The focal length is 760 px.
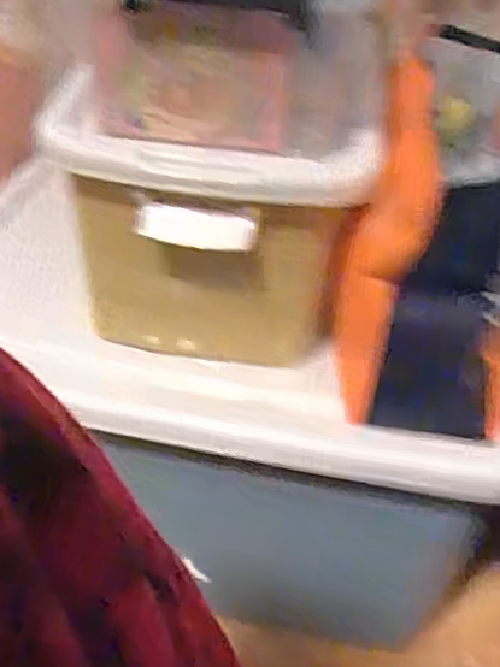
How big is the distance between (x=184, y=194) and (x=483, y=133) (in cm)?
39.1

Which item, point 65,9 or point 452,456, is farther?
point 452,456

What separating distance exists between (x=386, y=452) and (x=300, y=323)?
0.137 metres

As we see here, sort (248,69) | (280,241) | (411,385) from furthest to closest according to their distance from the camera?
(411,385), (280,241), (248,69)

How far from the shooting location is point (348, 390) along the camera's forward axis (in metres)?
0.725

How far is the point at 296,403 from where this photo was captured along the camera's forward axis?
2.291 feet

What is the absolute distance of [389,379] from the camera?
703mm

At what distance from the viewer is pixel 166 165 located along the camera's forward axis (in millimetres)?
573

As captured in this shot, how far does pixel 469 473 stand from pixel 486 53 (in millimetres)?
423

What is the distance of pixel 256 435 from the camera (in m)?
0.658

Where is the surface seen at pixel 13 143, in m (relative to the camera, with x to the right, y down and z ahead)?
(-0.320, -0.257, 1.017)

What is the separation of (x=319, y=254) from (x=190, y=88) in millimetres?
166

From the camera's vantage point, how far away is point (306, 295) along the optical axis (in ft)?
2.172

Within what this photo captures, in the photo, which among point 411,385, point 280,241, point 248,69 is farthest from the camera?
point 411,385

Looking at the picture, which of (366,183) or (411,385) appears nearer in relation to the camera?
(366,183)

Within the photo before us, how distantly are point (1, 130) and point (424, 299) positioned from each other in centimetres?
66.7

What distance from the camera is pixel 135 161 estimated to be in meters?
0.572

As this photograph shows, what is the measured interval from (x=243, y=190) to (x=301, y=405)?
0.219m

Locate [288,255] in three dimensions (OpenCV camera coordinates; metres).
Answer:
(0.032, -0.065, 0.629)

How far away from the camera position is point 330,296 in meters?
0.656

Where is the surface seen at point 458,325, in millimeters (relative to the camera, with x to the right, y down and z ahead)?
(171, -7, 625)

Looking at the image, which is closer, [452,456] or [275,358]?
[452,456]

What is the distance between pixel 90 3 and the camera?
0.529m
